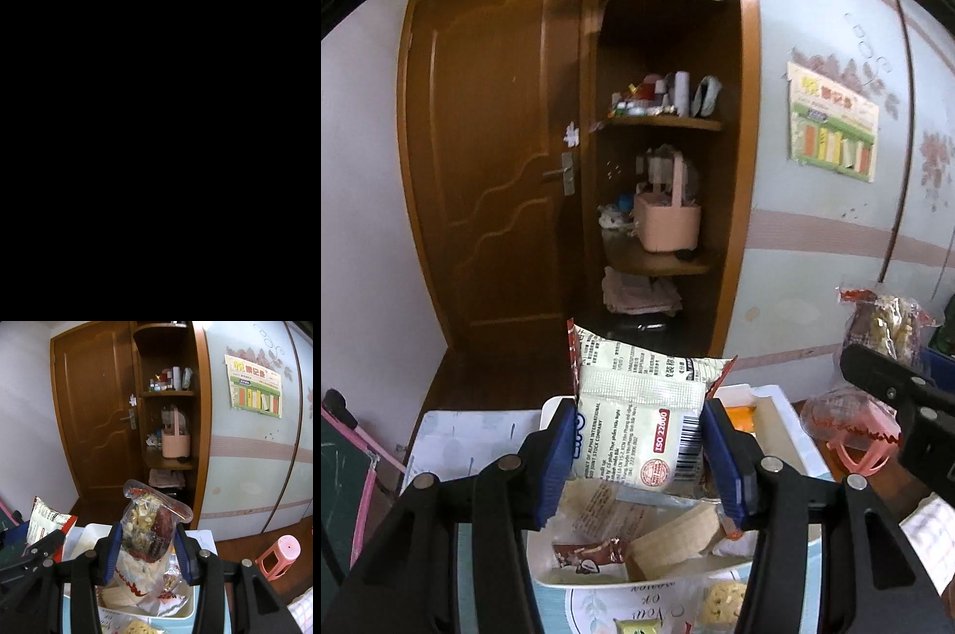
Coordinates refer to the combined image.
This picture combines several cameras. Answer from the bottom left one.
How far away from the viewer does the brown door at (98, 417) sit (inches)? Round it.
49
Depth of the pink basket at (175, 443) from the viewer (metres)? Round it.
0.88
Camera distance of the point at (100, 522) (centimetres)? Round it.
138
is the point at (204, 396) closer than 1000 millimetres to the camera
Yes
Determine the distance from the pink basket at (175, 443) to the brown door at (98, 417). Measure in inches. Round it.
33
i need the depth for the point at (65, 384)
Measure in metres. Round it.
1.03
